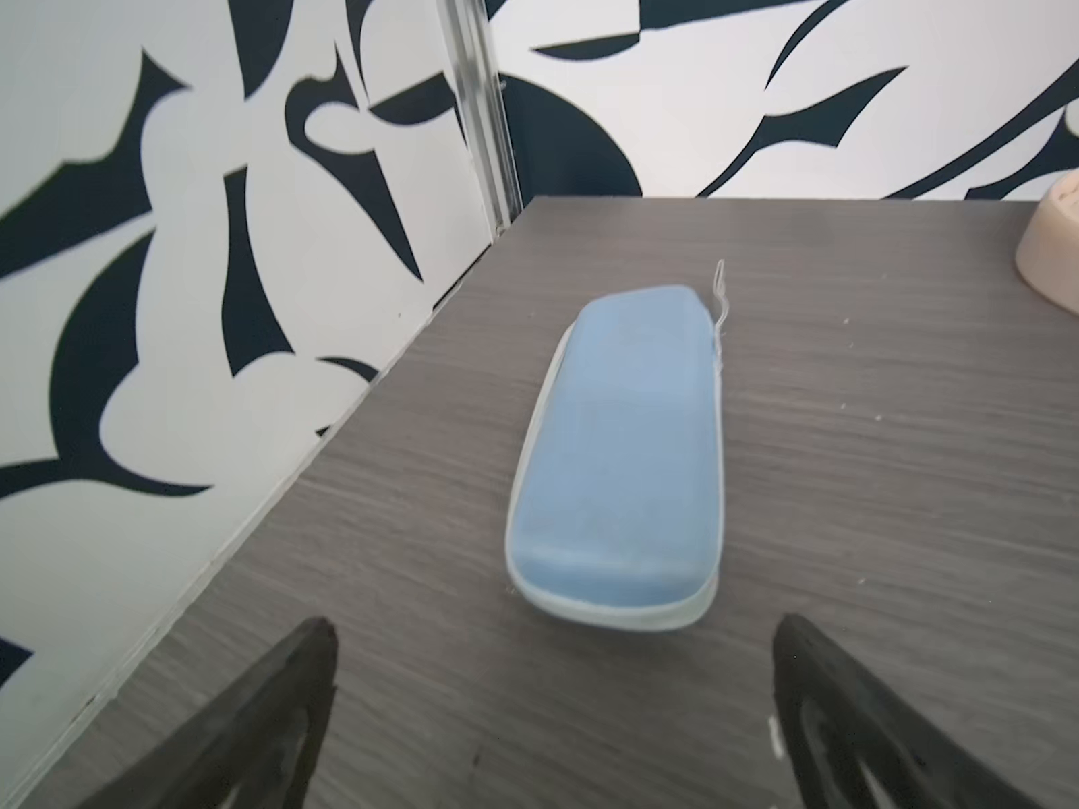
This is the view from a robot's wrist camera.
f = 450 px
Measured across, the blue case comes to 0.080 m.
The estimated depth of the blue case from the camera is 0.174 m.
